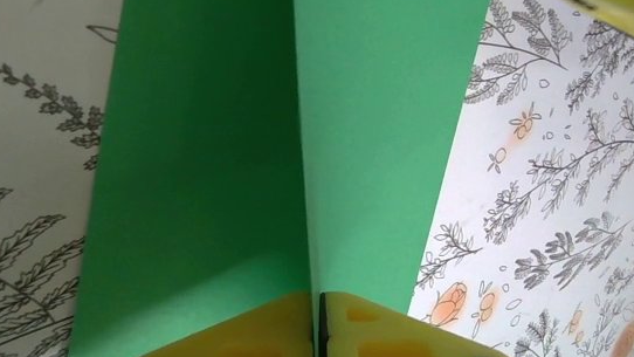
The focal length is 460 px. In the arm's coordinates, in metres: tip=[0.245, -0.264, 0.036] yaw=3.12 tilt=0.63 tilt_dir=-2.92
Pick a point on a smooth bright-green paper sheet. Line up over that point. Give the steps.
Smooth bright-green paper sheet: at (197, 234)
Going straight down, the gripper lands at: (268, 265)
Offset right in the picture ≈ -0.016 m
Offset up in the picture ≈ 0.014 m
Picture right, in the arm's axes = (cos(yaw), sin(yaw)) = (cos(3.12), sin(3.12)) = (-1.000, 0.022)
Picture up, in the arm's axes = (-sin(yaw), cos(yaw)) = (-0.022, -1.000)
Move = offset right × picture right + offset up × picture up = -0.016 × (-1.000, 0.022) + 0.014 × (-0.022, -1.000) = (0.016, -0.014) m
Target = tip + move = (0.245, -0.264) + (0.016, -0.014) = (0.261, -0.278) m
Distance to move = √(0.016² + (-0.014)²) = 0.021 m
Lined up to begin with (within 0.02 m)? 0.021 ≥ 0.02, so no
